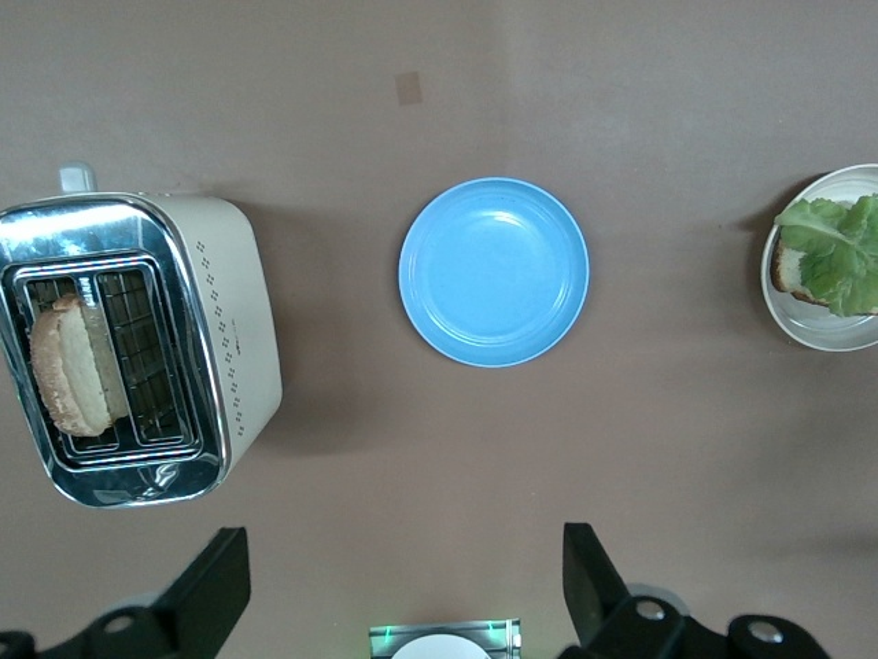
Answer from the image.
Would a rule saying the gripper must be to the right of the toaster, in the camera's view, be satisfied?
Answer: Yes
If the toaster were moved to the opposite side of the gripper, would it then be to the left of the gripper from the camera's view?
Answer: No
